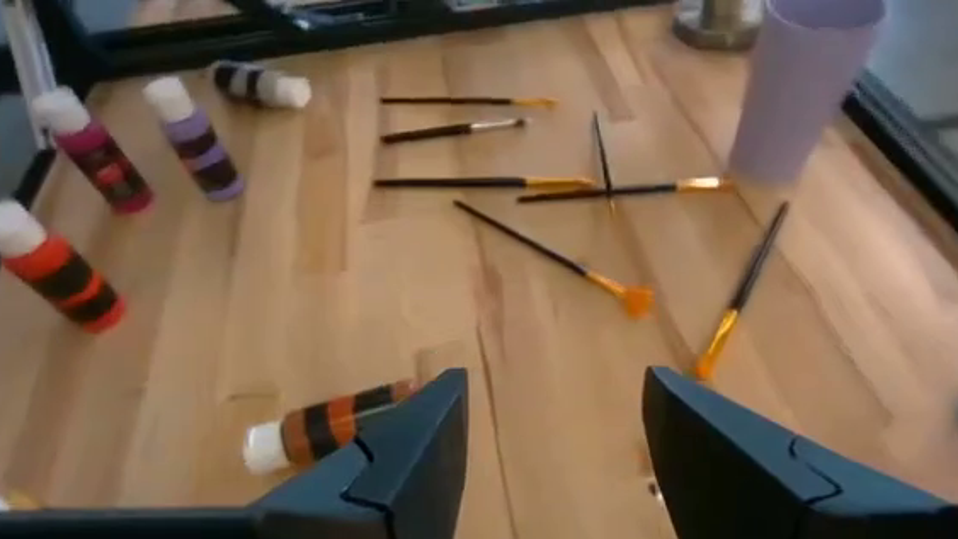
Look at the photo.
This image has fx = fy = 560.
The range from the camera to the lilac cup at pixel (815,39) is 0.347 meters.
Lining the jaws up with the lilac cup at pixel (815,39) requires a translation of 0.179 meters to the right and 0.088 meters up.
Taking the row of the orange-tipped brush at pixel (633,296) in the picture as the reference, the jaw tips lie below it.
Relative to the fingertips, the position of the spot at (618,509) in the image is lower.
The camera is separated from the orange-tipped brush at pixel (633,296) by 0.383 meters.
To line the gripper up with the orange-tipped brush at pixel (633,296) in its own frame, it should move 0.070 meters to the right and 0.077 meters down.
